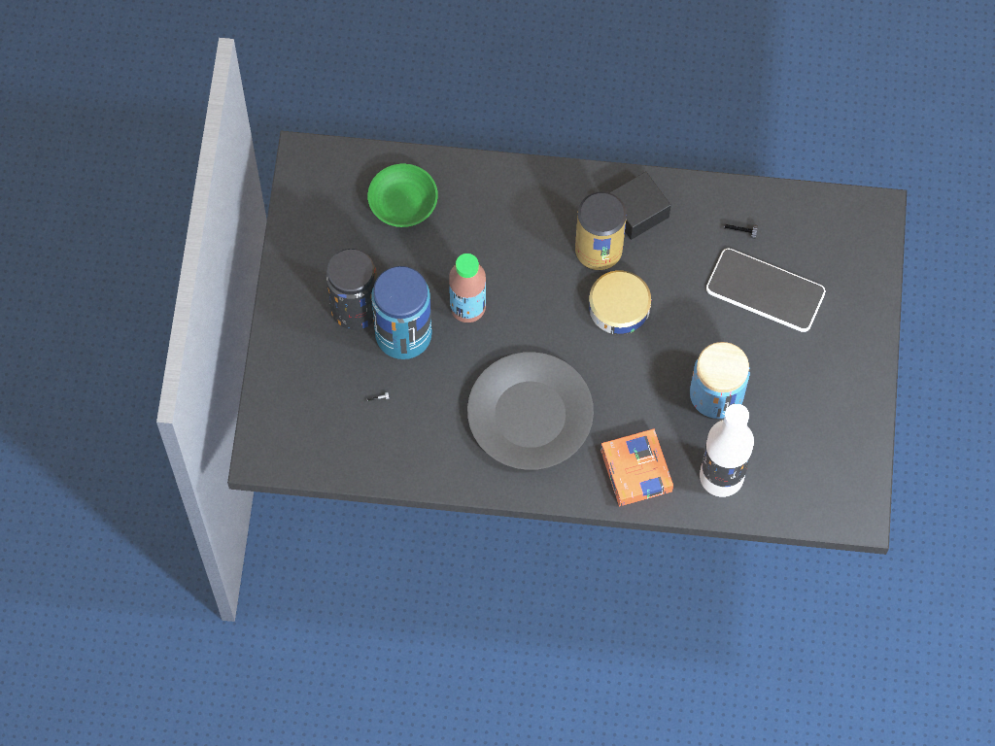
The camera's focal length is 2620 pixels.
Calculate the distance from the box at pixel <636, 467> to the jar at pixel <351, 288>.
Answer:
0.45 m
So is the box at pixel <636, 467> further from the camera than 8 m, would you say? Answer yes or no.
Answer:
No
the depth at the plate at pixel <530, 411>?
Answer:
3.56 m
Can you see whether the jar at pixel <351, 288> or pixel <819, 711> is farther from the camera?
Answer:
Pixel <819, 711>
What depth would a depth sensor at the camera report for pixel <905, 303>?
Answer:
4.33 m
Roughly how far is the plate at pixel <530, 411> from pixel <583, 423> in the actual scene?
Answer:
0.08 m
